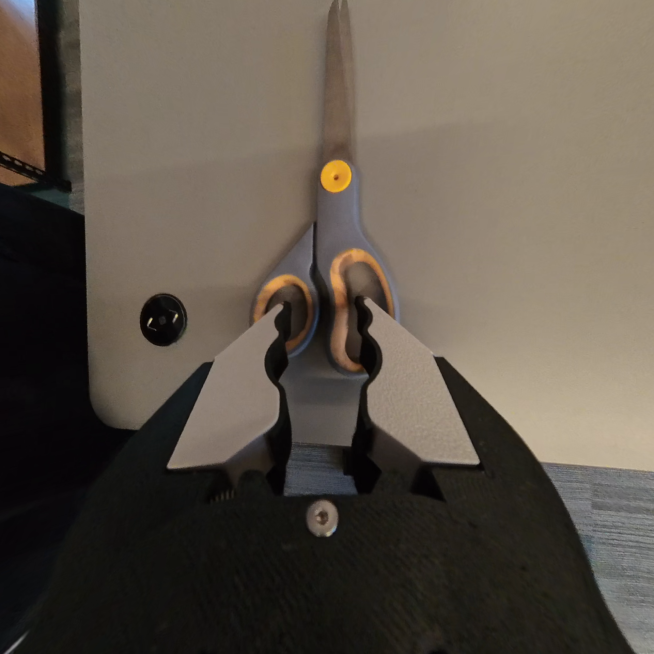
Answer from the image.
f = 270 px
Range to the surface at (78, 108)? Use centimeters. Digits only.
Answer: 110.3
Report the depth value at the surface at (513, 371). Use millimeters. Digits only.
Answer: 145
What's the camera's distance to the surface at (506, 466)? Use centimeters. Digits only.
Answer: 6.2
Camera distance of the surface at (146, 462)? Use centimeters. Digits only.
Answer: 6.3
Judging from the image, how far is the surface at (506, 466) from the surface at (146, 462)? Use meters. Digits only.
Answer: 0.082
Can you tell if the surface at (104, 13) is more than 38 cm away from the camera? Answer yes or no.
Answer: No.
